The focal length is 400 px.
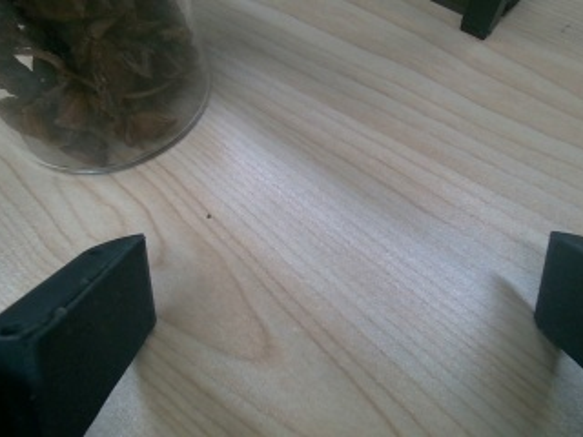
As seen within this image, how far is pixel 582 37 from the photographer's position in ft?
0.44

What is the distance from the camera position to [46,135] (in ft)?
0.35

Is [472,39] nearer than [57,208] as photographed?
No

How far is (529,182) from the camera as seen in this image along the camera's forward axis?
0.11m

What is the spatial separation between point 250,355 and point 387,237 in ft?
0.15

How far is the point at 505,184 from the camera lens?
11.0 centimetres

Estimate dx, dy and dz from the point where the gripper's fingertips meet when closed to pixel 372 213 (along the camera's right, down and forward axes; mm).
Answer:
(9, -8, -4)

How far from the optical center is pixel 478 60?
0.13 m

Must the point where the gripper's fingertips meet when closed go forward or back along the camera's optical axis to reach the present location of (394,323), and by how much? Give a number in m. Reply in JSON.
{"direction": "back", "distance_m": 0.018}

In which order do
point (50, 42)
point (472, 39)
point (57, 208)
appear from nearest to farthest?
point (50, 42)
point (57, 208)
point (472, 39)

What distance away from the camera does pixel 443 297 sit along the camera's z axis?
0.316ft

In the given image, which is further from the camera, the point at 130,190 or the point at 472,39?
the point at 472,39

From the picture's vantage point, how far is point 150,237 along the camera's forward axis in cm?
10.7

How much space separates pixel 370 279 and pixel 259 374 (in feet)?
0.12

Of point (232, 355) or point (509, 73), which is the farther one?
point (509, 73)

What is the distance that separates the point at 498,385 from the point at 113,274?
84 millimetres

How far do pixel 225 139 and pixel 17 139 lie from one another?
57mm

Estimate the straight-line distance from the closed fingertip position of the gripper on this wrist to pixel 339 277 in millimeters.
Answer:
15

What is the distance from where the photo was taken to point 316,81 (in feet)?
0.43

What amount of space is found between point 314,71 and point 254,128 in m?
0.03

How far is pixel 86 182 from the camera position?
116mm

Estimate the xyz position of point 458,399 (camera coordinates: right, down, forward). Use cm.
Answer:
(3.7, 4.0, 8.6)

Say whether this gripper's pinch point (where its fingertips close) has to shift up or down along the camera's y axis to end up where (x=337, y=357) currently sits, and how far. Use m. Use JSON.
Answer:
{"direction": "down", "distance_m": 0.026}

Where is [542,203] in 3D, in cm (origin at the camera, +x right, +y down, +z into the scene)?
(6.9, -0.4, 10.7)

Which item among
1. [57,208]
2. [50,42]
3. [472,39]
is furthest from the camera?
[472,39]

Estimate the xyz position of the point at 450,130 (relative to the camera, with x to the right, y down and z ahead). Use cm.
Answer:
(4.9, -2.7, 11.9)

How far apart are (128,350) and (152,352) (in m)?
0.02
